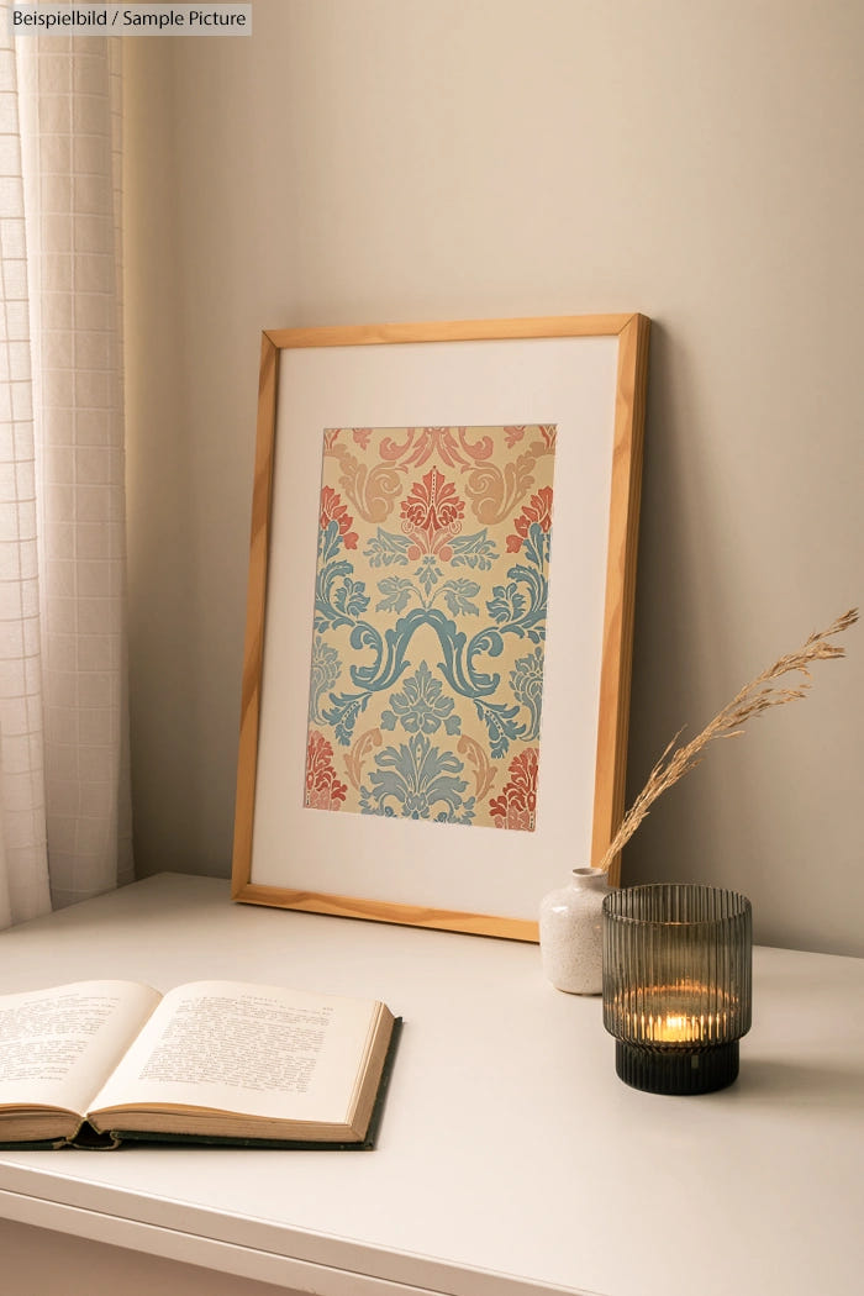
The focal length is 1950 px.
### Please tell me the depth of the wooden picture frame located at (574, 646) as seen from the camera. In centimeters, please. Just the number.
128.6

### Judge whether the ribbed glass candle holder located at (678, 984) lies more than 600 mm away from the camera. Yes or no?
yes

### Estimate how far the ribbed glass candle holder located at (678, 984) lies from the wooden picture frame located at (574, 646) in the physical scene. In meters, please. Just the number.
0.295

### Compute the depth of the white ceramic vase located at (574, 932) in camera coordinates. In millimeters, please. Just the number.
1188

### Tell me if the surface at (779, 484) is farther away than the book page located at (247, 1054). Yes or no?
yes

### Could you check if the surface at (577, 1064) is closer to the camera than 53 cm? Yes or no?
no

